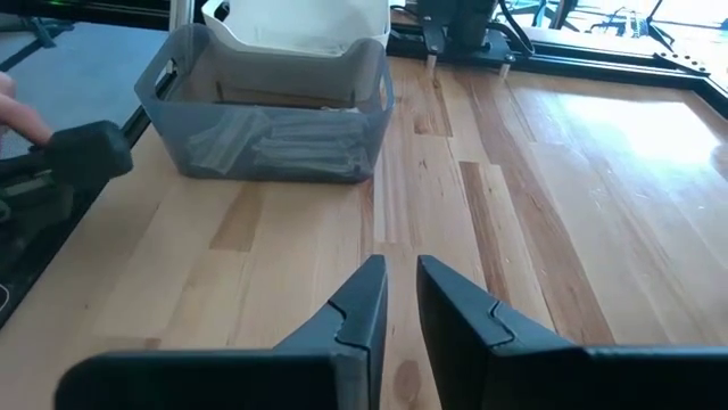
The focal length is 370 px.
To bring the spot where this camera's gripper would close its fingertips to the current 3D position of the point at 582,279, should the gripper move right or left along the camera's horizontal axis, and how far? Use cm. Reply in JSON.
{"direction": "right", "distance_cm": 16.0}

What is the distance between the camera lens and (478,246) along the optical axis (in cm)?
30.5

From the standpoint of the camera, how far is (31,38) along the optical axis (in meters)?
2.162

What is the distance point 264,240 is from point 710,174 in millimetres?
485

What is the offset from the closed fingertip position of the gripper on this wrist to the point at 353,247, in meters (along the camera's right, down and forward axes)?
(-0.024, 0.014, 0.182)

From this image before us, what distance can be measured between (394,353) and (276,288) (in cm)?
9.2

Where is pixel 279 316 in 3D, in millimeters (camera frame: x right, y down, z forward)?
(-61, 73, 246)

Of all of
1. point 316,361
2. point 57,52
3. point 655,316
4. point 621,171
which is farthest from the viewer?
point 57,52

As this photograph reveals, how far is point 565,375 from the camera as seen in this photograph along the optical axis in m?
0.039

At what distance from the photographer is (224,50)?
37.0 centimetres

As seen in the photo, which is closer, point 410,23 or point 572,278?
point 572,278

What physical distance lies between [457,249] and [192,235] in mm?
209

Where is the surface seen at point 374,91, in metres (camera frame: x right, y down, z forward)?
(0.004, -0.122, 0.391)

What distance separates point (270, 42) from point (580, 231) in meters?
0.426

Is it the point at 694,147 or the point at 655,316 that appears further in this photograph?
the point at 694,147

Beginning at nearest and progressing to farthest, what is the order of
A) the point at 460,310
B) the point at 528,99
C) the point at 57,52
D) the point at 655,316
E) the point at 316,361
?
the point at 316,361 < the point at 460,310 < the point at 655,316 < the point at 528,99 < the point at 57,52

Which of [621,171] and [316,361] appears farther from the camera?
[621,171]

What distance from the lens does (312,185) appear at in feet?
1.091

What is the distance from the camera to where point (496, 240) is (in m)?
0.312

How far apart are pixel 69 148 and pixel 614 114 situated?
57.2cm

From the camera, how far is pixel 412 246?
0.298 meters

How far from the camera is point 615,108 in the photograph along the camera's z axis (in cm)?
49.0

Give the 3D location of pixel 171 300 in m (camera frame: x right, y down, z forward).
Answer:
(-0.134, 0.062, 0.245)

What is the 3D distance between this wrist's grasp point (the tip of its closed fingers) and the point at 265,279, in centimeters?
18.0

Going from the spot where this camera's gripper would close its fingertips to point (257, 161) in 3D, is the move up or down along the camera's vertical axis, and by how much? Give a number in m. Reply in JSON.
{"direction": "up", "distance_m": 0.057}

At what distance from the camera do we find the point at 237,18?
0.463 meters

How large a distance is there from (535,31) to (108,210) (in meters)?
0.635
